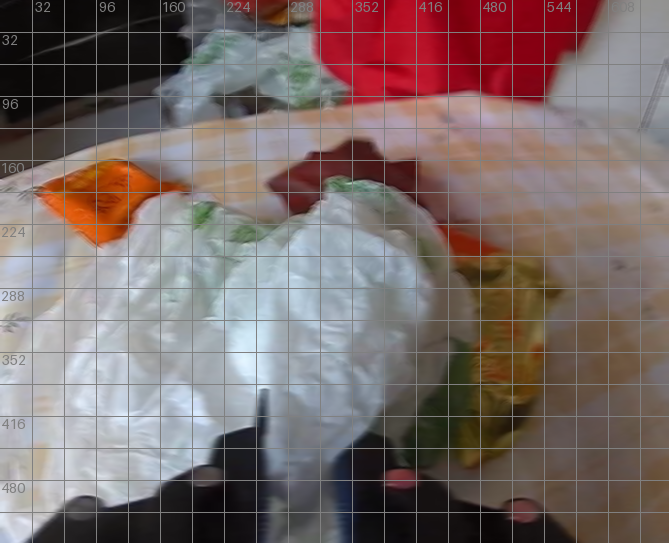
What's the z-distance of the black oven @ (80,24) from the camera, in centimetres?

It's roughly 117.6 cm from the lens.

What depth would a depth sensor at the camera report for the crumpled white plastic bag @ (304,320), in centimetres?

I'd estimate 11.1 cm.

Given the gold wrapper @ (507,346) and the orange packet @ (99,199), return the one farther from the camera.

That would be the orange packet.

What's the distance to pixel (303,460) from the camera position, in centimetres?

9.0 cm or so.

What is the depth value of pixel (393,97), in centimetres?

The camera is 44.9 cm from pixel (393,97).

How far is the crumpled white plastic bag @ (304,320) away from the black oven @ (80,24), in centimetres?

Around 178.7 cm.

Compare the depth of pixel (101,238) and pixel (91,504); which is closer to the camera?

Pixel (91,504).

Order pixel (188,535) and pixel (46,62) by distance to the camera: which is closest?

Closer: pixel (188,535)

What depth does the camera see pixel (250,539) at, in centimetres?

Depth: 6.5 cm.

